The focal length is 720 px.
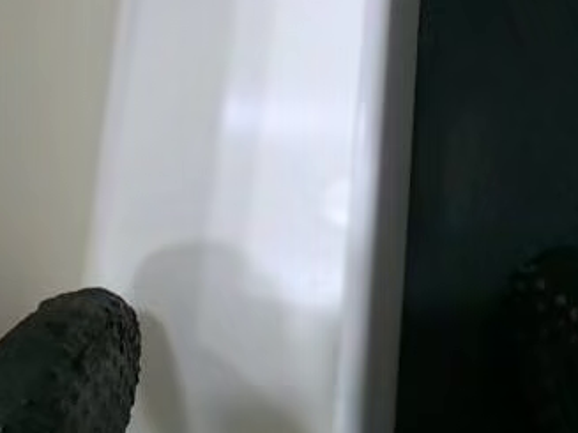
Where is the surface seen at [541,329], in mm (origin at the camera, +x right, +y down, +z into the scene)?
(30, 14, 86)

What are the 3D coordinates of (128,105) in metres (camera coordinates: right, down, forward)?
(-0.029, -0.020, 0.131)

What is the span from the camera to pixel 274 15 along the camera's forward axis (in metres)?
0.129

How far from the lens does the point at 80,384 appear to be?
75 millimetres

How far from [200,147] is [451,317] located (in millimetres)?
52

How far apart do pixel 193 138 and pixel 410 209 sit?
0.041 m

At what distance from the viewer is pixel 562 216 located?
10.1 centimetres

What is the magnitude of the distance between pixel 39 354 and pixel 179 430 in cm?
4.0

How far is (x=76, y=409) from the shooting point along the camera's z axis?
0.236 ft

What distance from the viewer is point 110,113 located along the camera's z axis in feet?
0.433

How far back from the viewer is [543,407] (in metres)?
0.087

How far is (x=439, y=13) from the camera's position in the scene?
0.115 m

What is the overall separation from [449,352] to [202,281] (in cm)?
4.1

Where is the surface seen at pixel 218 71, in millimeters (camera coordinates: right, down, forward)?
(-13, -26, 129)

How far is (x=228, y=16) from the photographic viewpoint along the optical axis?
132mm

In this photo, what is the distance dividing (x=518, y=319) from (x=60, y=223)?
0.242 ft

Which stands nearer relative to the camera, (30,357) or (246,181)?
(30,357)

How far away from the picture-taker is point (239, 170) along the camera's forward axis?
0.396ft

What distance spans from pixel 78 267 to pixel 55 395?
5.4 centimetres

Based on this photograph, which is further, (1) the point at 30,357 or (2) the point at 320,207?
(2) the point at 320,207
